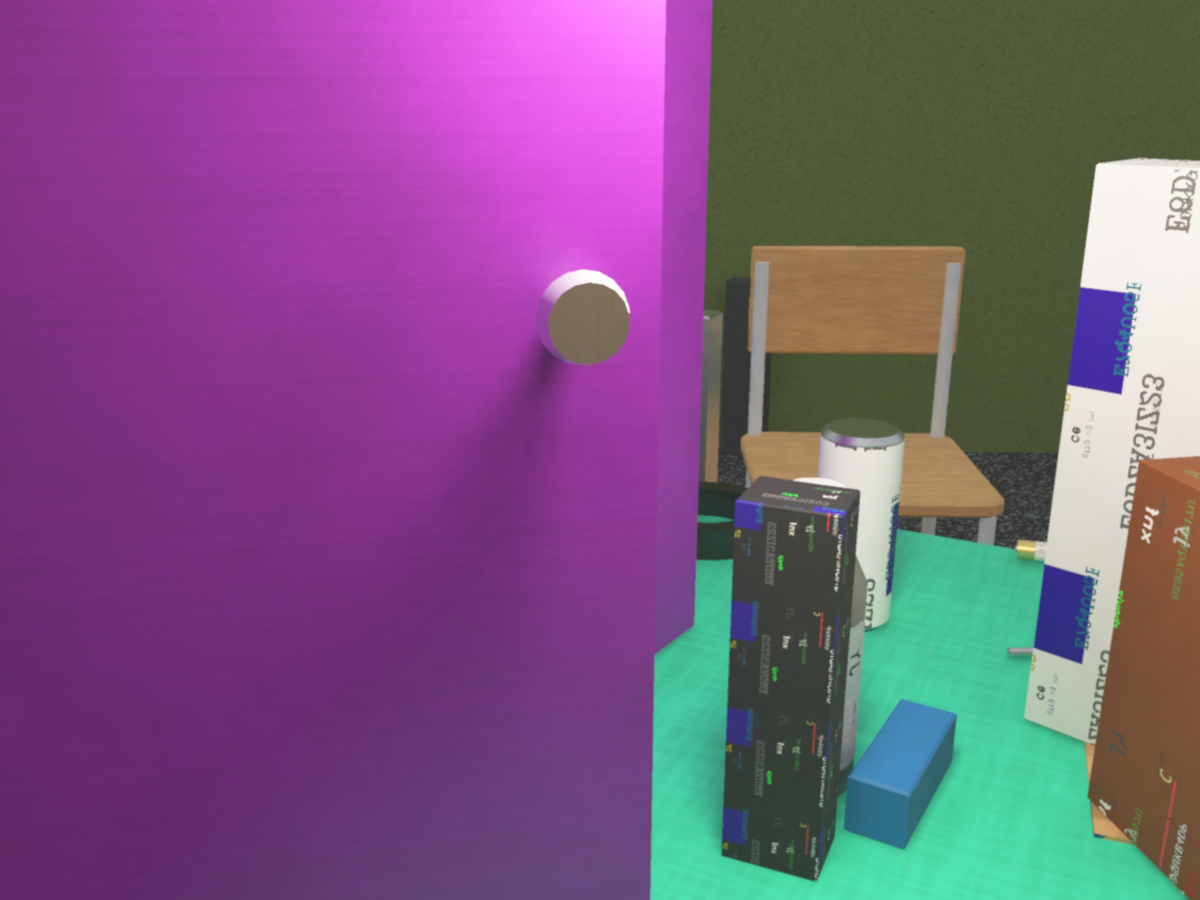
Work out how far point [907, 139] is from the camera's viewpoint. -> 136.5in
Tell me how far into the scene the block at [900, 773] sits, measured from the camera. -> 21.5in
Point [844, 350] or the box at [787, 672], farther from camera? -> Point [844, 350]
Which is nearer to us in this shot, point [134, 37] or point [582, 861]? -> Point [134, 37]
